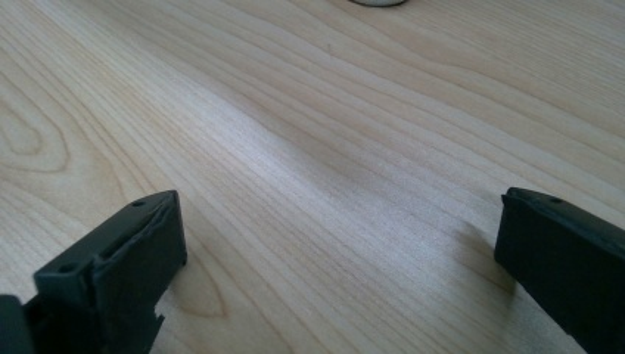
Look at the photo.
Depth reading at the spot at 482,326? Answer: 0.090 meters
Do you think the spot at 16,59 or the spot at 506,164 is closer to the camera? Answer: The spot at 506,164
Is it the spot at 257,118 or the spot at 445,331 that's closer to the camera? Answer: The spot at 445,331
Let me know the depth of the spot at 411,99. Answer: 0.124 meters
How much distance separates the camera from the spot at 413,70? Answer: 0.131 meters
